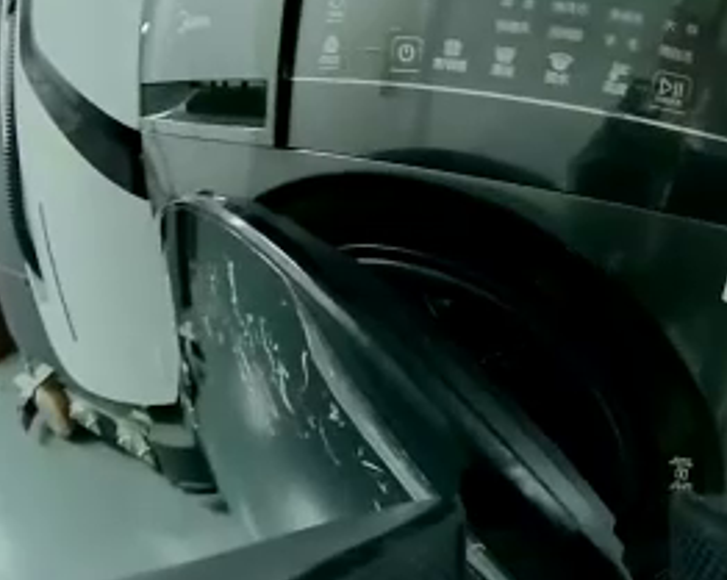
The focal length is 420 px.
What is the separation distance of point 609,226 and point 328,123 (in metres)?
0.180

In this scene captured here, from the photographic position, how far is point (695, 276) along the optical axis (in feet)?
0.556

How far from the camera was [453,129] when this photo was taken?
221 mm

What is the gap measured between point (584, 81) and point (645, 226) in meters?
0.080

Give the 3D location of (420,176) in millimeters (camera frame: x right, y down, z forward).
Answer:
(30, -65, 243)

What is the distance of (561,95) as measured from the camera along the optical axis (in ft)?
0.593

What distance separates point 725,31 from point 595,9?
64mm

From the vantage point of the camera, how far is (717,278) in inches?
6.40

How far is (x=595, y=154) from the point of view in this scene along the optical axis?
0.180 meters

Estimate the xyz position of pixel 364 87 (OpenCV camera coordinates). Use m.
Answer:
(-0.006, -0.116, 0.245)

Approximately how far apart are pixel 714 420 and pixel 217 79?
1.374 ft

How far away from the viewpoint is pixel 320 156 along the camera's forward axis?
28.1cm

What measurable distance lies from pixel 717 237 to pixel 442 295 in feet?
0.568

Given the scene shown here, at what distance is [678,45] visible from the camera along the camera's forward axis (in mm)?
140

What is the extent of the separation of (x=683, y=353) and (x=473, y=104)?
7.29 inches

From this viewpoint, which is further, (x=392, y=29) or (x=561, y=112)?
(x=392, y=29)

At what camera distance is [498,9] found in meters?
0.186

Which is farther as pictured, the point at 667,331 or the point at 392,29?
the point at 392,29

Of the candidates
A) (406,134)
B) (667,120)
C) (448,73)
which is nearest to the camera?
(667,120)

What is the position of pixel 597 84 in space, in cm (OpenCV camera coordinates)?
(10.3, -10.2, 16.9)

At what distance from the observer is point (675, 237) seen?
0.170 meters

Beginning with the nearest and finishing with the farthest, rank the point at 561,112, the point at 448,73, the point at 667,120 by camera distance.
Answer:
1. the point at 667,120
2. the point at 561,112
3. the point at 448,73

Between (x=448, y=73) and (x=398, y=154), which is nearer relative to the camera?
(x=448, y=73)
